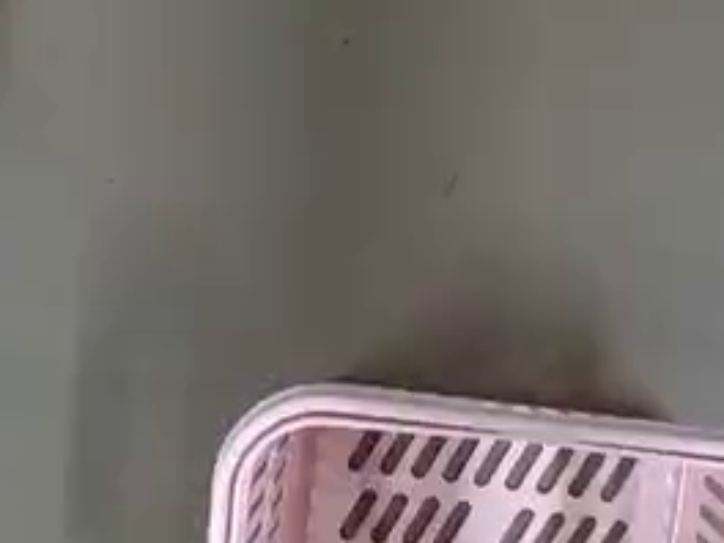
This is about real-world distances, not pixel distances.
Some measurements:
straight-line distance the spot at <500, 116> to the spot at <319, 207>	0.11 m
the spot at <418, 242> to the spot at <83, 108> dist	0.20 m
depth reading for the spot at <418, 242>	0.60 m
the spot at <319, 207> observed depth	0.60 m
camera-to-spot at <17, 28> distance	0.60 m
